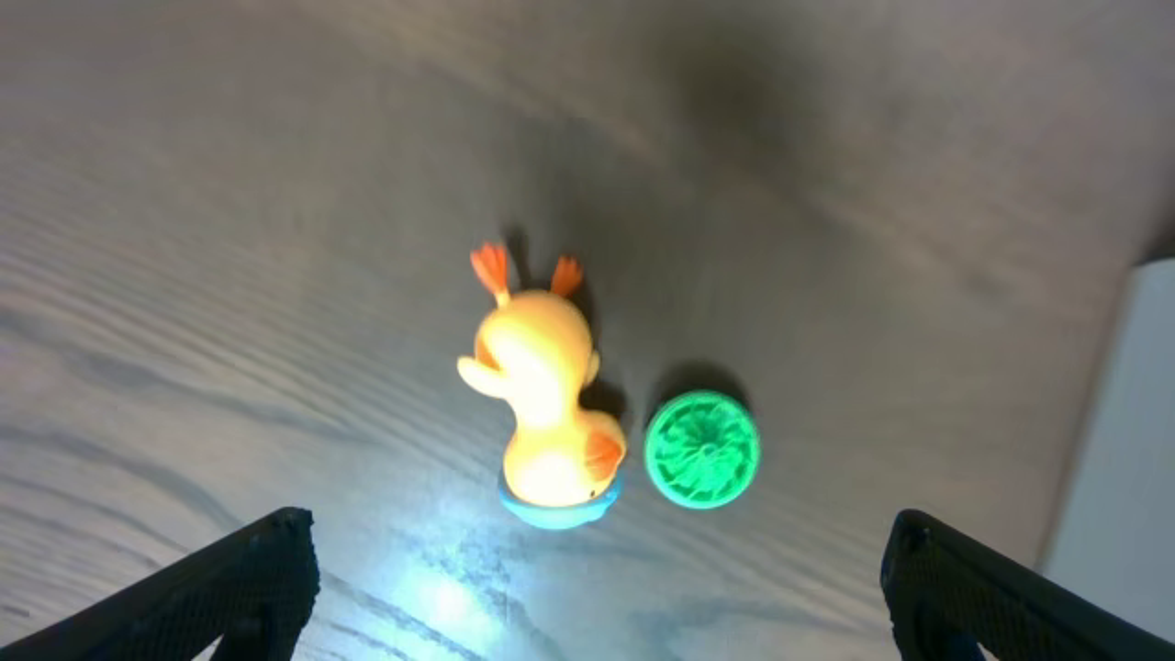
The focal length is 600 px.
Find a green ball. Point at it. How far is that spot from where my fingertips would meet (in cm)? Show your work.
Where the fingertips would meet: at (586, 542), depth: about 9.5 cm
Green ball: at (704, 434), depth: about 26.6 cm
Ahead = object depth - fingertip depth = 26.6 - 9.5 = 17.1 cm
Right of the fingertips: about 5.1 cm
Down from the fingertips: about 1.2 cm
Straight-line distance = sqrt(ahead^2 + right^2 + down^2) = sqrt(17.1^2 + 5.1^2 + 1.2^2) = 17.9 cm
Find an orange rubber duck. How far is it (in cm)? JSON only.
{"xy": [533, 366], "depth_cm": 24.8}
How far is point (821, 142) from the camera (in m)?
0.306
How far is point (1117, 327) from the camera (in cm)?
30.3
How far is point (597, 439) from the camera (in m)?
0.248
